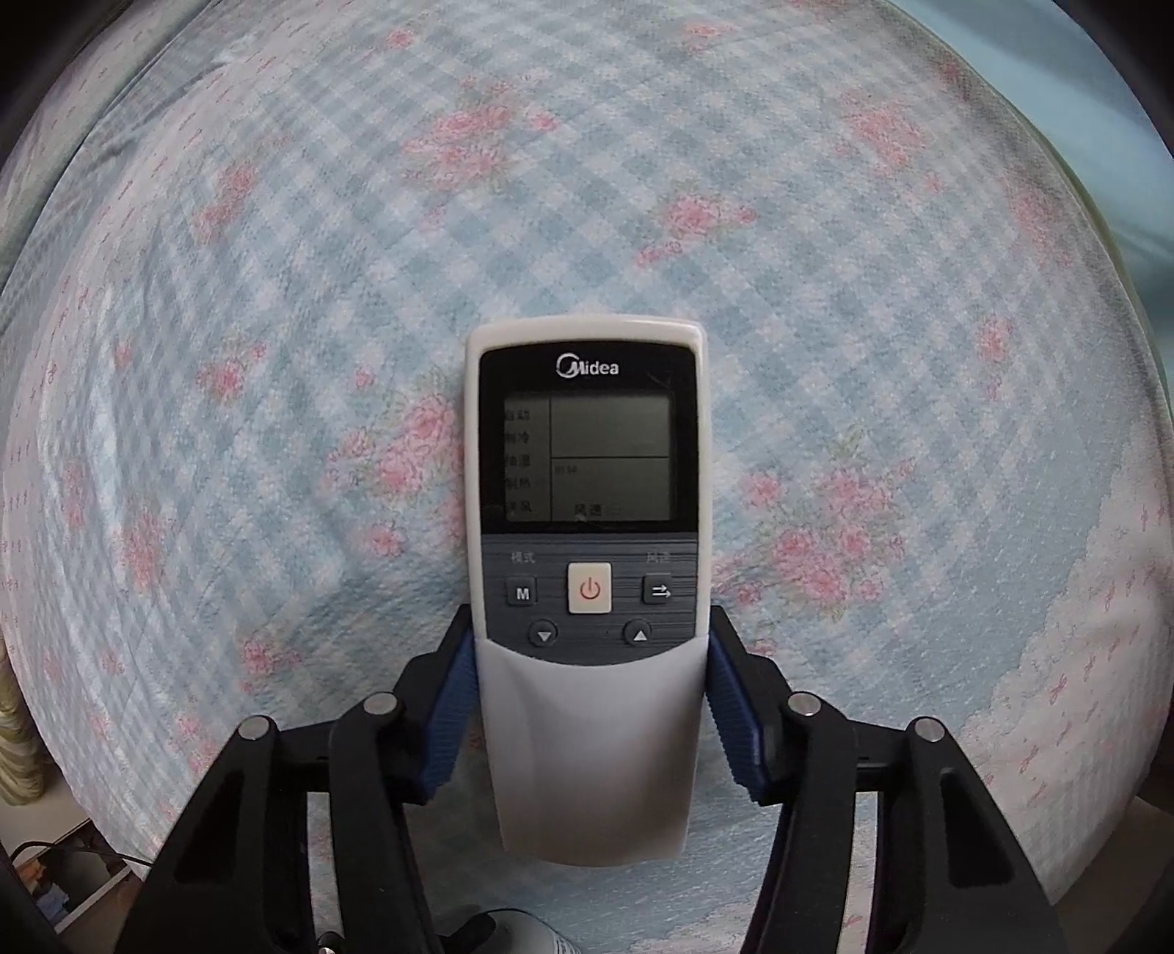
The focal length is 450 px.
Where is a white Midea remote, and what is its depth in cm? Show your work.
Location: (588, 573)
Edges: (471, 592), (708, 587)
Size in the image = √((708 − 471)² + (592 − 587)²) = 237 px
Real size ≈ 5.5 cm
Depth = focal length × real size ÷ size in the image = 450 × 5.5 ÷ 237 = 10.4 cm
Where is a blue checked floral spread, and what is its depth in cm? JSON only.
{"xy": [294, 294], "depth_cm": 11.3}
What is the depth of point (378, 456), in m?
0.12
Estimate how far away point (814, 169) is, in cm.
10.4
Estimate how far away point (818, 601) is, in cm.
11.3
